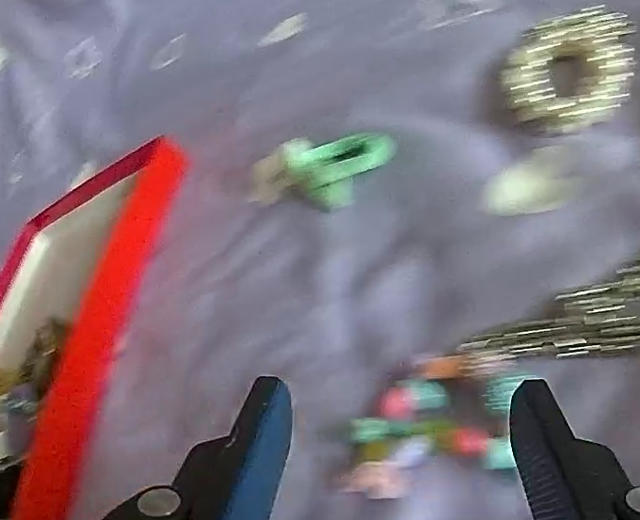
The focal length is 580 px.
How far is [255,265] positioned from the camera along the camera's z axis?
0.923 ft

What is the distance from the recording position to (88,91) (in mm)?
563

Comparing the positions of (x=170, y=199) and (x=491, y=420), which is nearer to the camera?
(x=491, y=420)

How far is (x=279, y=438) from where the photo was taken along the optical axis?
112 mm

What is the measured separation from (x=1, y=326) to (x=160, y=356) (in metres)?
0.253

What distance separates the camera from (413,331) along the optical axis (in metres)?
0.206

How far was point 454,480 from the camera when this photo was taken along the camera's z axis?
0.159 metres

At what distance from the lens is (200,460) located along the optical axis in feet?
0.311

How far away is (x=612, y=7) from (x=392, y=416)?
0.733 ft

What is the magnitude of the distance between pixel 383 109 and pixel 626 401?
0.638 feet

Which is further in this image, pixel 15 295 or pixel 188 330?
pixel 15 295

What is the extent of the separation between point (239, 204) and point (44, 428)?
0.526 feet

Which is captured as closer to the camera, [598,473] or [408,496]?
[598,473]

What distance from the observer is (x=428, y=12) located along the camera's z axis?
0.321 metres

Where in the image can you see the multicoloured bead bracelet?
[429, 428]

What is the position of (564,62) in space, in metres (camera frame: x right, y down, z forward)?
(0.109, -0.090, 0.235)

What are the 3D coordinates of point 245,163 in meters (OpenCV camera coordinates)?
(-0.045, -0.057, 0.343)

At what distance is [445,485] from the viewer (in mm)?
159
